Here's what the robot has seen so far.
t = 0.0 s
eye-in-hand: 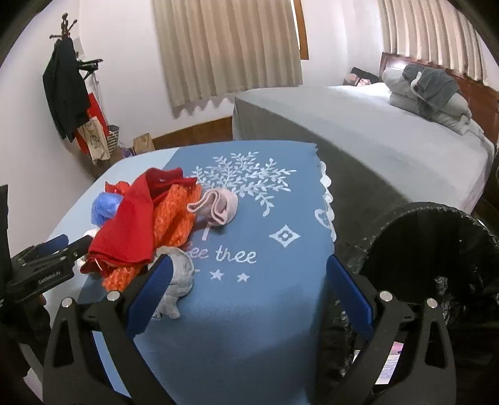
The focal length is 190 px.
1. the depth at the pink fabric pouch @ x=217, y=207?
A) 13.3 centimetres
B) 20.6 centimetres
B
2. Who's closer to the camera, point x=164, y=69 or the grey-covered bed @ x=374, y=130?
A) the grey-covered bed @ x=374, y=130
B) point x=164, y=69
A
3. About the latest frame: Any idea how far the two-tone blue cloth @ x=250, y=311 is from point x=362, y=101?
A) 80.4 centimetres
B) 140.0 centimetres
B
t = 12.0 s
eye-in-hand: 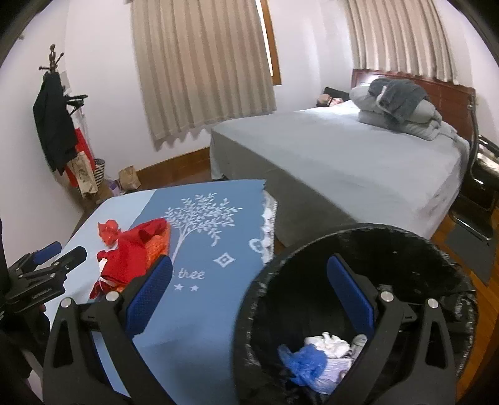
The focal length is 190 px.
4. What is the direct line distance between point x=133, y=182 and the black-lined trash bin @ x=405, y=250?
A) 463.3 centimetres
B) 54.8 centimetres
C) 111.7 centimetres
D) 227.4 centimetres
D
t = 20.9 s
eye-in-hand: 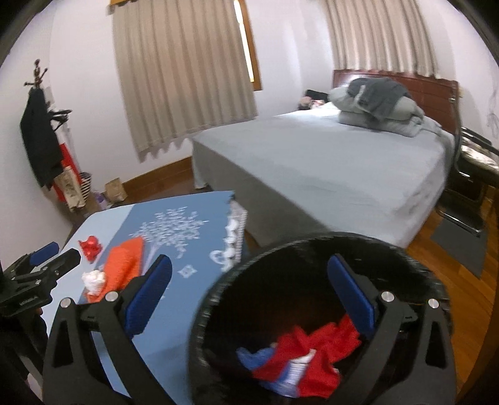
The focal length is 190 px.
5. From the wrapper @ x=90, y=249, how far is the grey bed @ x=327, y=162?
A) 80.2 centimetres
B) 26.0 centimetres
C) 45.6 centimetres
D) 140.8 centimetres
A
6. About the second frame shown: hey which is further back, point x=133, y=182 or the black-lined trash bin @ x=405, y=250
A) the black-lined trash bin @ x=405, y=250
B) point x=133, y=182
B
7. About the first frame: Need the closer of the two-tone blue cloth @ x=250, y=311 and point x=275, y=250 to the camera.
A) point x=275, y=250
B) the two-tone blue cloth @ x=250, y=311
B
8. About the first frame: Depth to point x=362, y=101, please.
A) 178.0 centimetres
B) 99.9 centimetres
B
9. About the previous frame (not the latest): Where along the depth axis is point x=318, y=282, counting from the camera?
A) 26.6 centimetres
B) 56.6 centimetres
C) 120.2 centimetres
A
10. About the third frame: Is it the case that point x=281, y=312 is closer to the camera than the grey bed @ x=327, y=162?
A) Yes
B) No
A
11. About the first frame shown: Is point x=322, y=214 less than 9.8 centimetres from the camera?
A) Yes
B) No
B
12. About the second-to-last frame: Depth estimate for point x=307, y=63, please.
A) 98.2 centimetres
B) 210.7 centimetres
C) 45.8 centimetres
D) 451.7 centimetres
B
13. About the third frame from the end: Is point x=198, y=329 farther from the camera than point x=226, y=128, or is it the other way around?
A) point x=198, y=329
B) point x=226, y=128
B
